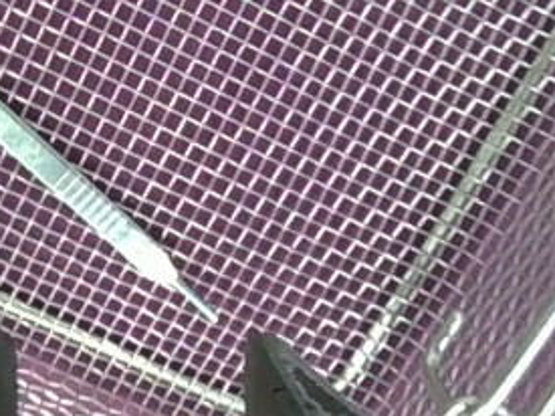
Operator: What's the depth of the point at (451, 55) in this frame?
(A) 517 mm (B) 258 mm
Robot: (B) 258 mm
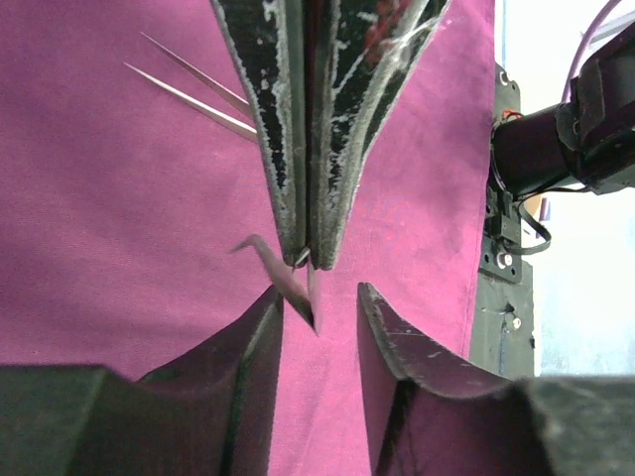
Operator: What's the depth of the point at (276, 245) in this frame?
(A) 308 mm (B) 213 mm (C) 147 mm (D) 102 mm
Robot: (B) 213 mm
